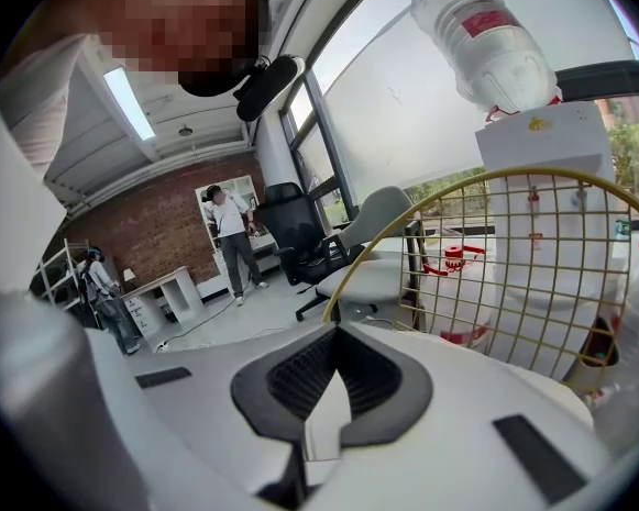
Guess how far the office chair at (295, 236) is from the lens. Round it.
Answer:
1.4 meters
Which object has the greater depth, the spot at pixel (390, 246) or the spot at pixel (191, 300)?
Answer:
the spot at pixel (191, 300)
Based on this photo, what's the distance between the office chair at (295, 236) and the standing person at (235, 230)? Round it.
Answer:
1.4 meters
